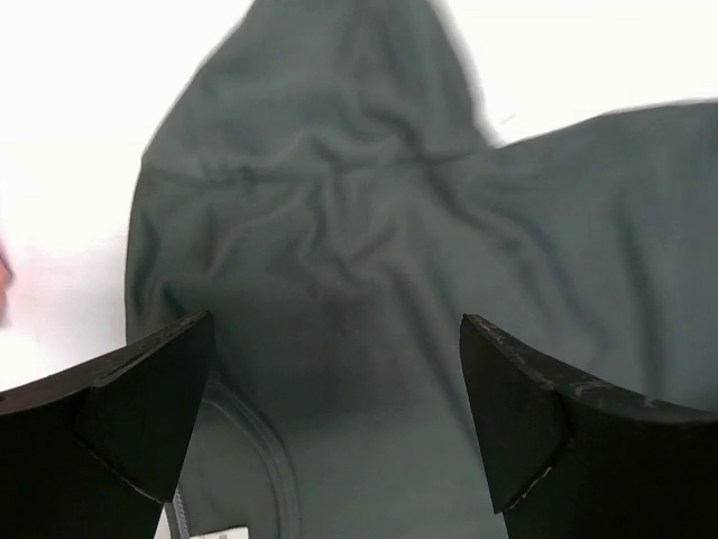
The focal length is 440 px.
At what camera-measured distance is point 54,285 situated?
20.7 cm

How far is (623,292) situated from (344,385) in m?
0.17

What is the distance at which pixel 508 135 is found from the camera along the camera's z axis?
233mm

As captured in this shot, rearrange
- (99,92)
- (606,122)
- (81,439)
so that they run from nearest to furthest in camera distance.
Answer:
(81,439), (99,92), (606,122)

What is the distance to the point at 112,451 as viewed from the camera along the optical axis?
89mm

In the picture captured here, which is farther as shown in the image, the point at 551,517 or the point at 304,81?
the point at 304,81

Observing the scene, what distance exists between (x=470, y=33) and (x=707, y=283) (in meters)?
0.21

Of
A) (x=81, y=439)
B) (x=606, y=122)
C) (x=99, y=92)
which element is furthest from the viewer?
(x=606, y=122)

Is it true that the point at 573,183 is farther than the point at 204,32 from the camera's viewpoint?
Yes

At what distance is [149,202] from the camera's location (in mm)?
209

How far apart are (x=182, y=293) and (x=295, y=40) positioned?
13.4 cm

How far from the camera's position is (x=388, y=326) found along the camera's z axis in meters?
0.24

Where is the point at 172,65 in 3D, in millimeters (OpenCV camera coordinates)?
(-82, -96, 201)

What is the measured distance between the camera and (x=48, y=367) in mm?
212

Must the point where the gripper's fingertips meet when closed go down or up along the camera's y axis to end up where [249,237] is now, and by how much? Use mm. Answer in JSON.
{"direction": "up", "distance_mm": 35}

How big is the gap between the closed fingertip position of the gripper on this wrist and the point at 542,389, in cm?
7.8

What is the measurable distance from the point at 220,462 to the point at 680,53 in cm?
33.8

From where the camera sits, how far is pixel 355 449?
0.24 metres

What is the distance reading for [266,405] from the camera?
23.2 cm

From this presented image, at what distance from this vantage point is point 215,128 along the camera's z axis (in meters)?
0.21

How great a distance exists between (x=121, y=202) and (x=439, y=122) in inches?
6.34

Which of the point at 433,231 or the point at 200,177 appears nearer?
the point at 200,177

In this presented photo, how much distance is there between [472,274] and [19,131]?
0.23 m

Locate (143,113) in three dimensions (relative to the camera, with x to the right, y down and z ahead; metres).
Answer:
(-0.096, -0.074, 0.202)

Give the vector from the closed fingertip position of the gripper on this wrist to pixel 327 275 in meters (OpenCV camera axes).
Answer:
(-0.007, -0.016, 0.078)

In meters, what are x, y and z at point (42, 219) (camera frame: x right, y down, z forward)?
(-0.143, -0.025, 0.201)

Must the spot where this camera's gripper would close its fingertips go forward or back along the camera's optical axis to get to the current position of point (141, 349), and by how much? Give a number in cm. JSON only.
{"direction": "back", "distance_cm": 4.2}
